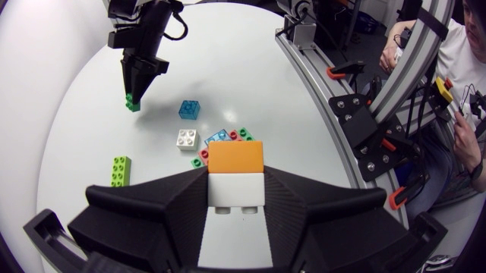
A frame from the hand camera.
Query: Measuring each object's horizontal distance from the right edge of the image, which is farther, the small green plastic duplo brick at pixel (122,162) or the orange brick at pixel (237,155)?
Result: the small green plastic duplo brick
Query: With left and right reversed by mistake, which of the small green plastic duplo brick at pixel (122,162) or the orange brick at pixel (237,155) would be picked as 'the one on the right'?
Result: the small green plastic duplo brick
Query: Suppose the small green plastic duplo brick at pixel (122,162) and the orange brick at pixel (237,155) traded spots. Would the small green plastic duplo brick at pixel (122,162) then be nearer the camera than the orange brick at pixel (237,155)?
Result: yes
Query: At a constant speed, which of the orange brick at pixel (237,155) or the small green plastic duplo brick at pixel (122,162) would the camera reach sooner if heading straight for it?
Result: the orange brick
